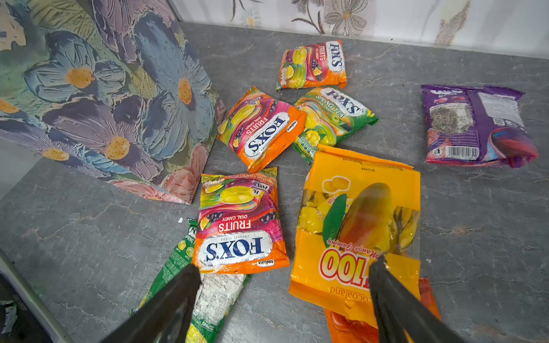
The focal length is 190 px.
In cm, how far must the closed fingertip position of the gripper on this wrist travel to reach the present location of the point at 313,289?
14.4

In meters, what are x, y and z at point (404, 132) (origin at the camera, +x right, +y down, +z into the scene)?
(0.215, -0.054, 0.331)

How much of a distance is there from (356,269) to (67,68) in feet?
1.04

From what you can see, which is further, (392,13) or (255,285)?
(392,13)

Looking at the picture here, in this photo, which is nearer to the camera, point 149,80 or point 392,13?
point 149,80

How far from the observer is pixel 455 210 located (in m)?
0.27

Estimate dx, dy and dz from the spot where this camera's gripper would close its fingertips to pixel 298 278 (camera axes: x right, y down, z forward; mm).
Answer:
(21, 66, 122)

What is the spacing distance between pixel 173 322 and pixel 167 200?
0.31 meters

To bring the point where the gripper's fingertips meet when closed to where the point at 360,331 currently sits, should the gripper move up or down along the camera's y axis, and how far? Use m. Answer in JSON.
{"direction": "down", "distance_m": 0.121}

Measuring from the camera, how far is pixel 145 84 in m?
0.22

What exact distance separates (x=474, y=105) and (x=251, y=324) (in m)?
0.44

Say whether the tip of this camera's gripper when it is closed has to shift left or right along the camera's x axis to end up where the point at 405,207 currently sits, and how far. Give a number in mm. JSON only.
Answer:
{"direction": "right", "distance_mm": 144}

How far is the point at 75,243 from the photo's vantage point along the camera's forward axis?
1.180ft

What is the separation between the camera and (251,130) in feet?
1.11

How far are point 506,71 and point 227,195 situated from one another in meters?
0.53

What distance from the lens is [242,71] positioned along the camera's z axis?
0.49 meters

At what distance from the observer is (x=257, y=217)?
11.05 inches

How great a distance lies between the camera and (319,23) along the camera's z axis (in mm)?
502

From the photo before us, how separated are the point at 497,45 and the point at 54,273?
0.93 metres

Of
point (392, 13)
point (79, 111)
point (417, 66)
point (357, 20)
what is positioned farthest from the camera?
point (357, 20)

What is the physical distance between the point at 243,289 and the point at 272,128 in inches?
9.25

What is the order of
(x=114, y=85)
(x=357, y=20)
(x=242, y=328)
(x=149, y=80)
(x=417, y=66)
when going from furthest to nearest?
(x=357, y=20)
(x=417, y=66)
(x=242, y=328)
(x=149, y=80)
(x=114, y=85)

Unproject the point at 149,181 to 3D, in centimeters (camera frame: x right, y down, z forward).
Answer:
(-17.2, 1.9, 25.6)

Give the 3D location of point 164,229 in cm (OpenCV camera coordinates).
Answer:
(-20.1, 10.3, 33.8)

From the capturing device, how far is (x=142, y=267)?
31.7cm

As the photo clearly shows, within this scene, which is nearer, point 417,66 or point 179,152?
point 179,152

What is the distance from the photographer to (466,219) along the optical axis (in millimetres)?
261
